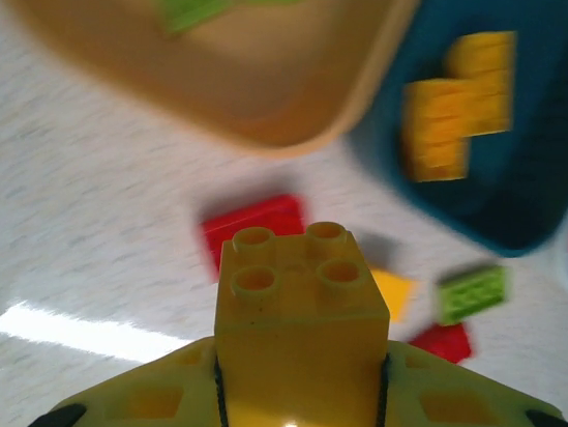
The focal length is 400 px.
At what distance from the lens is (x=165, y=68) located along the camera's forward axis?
0.721 feet

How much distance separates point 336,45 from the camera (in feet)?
0.767

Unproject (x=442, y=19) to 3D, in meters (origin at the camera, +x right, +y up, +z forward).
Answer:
(0.106, 0.130, 0.265)

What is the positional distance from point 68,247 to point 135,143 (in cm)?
6.8

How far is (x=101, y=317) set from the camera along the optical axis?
23.9cm

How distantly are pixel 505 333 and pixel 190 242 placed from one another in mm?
289

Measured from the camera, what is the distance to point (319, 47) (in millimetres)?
241

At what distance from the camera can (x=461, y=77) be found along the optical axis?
256 mm

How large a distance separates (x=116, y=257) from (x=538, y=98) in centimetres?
31.9

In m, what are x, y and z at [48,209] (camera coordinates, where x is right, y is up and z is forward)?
(-0.126, 0.002, 0.219)

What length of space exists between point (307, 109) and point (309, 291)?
0.558 ft

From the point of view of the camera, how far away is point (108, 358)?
0.802ft

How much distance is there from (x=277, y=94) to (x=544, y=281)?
0.296 metres

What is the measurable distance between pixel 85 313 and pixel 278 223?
0.124 metres

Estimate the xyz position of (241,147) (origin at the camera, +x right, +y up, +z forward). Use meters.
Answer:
(-0.019, 0.029, 0.178)

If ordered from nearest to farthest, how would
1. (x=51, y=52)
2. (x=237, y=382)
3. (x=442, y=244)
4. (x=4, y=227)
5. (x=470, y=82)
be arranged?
1. (x=237, y=382)
2. (x=51, y=52)
3. (x=4, y=227)
4. (x=470, y=82)
5. (x=442, y=244)

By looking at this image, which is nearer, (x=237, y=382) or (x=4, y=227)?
(x=237, y=382)

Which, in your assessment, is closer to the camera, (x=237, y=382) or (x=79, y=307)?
(x=237, y=382)

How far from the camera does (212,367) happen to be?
2.97 inches

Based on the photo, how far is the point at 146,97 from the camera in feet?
0.537

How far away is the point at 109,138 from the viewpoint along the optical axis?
0.221 metres

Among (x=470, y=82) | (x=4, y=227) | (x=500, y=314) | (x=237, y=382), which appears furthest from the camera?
(x=500, y=314)
